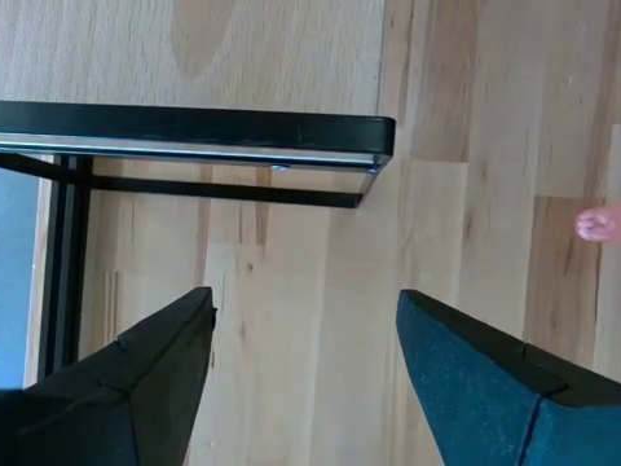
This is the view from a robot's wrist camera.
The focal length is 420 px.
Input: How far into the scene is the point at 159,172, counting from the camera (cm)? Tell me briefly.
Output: The point at 159,172 lies at roughly 30.6 cm from the camera.
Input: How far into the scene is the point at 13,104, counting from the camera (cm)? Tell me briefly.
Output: The point at 13,104 lies at roughly 12.7 cm from the camera.
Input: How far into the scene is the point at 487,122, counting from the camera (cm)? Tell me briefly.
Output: The point at 487,122 lies at roughly 29.3 cm from the camera.
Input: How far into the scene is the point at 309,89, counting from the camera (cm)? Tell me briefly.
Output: The point at 309,89 lies at roughly 15.1 cm from the camera.
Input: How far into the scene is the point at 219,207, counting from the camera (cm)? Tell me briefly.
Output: The point at 219,207 lies at roughly 30.3 cm from the camera.
